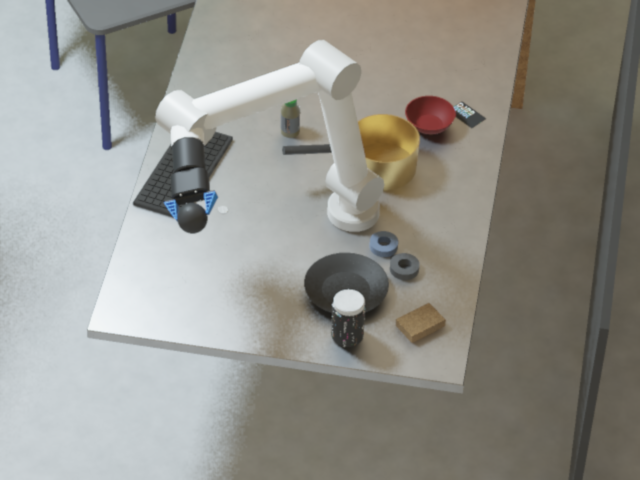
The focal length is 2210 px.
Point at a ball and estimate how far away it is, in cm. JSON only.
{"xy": [192, 218], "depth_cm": 470.8}
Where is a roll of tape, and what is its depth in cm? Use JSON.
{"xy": [383, 249], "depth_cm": 513.0}
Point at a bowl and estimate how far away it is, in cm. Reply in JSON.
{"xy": [430, 114], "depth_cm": 547.5}
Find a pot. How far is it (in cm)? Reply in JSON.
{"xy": [381, 148], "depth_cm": 538.7}
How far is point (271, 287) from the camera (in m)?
5.064
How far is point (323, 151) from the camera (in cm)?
523.9
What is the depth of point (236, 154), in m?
5.367
